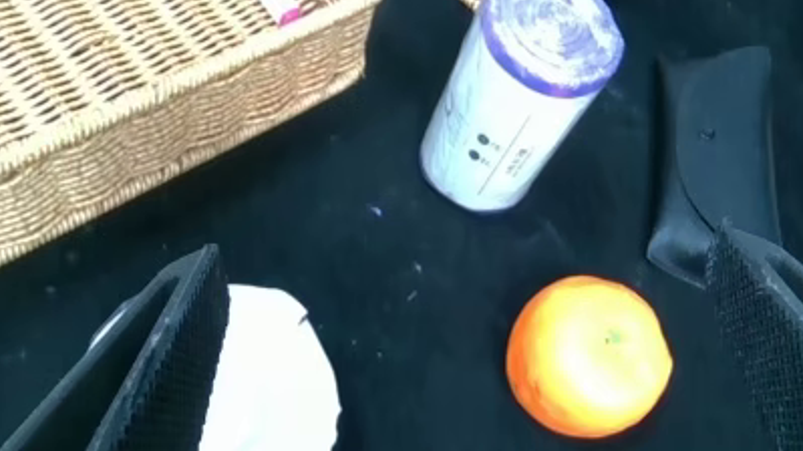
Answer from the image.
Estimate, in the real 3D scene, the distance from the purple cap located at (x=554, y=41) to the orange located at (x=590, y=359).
13.5 centimetres
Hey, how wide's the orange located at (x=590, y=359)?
7.1 centimetres
